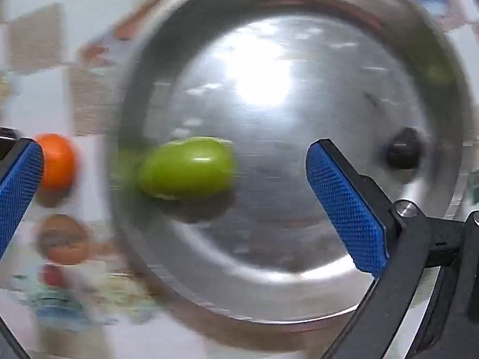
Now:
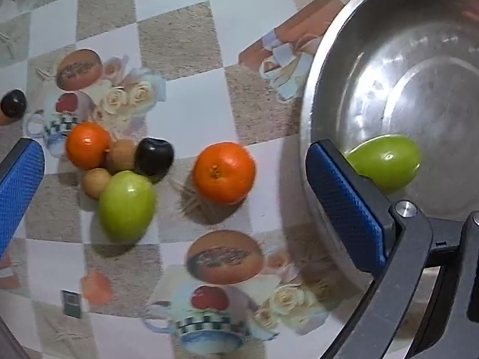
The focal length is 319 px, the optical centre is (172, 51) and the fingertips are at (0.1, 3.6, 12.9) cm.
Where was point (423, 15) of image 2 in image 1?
[276, 7]
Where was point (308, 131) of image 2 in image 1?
[111, 126]
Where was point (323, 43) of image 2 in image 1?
[136, 40]
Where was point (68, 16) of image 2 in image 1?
out of view
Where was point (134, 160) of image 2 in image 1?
out of view
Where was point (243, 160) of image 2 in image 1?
[66, 151]
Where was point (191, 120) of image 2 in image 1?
[37, 113]
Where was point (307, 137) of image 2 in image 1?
[115, 133]
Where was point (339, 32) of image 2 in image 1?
[157, 29]
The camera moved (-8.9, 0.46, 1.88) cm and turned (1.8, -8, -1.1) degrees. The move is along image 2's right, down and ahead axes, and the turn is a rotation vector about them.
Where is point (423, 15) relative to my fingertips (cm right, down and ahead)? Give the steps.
Match in image 1: (276, 7)
Lens distortion: too large to triangulate
Depth by eye ≈ 18.3 cm
Right of the camera ≈ 18.8 cm
Down from the camera ≈ -2.7 cm
Offset = (right, down, depth) − fingertips = (18.8, -2.7, 18.3) − (0.1, 3.6, 12.9) = (18.7, -6.3, 5.4) cm
Between the fingers? no
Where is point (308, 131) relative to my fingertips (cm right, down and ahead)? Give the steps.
Match in image 1: (111, 126)
Lens distortion: too large to triangulate
Depth by eye ≈ 16.5 cm
Right of the camera ≈ 7.7 cm
Down from the camera ≈ 4.5 cm
Offset = (right, down, depth) − fingertips = (7.7, 4.5, 16.5) − (0.1, 3.6, 12.9) = (7.6, 0.9, 3.6) cm
Between the fingers? no
